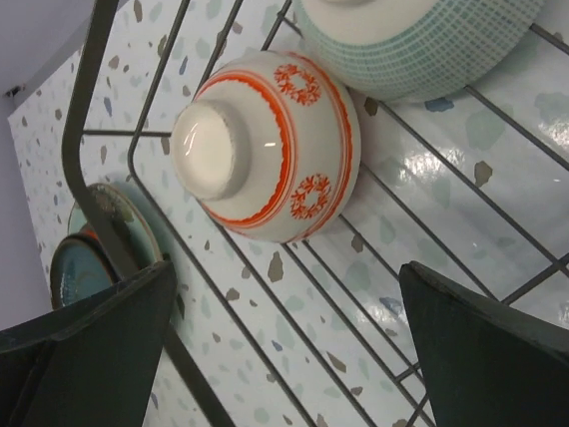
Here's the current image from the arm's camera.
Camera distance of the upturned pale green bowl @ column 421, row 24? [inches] approximately 5.4 inches
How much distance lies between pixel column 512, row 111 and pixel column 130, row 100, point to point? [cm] approximately 32.7 centimeters
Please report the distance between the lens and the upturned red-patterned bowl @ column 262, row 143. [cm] approximately 18.4 centimeters
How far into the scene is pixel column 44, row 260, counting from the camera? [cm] approximately 59.8 centimeters
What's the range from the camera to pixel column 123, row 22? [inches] approximately 14.4 inches
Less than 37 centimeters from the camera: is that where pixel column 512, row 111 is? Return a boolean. true
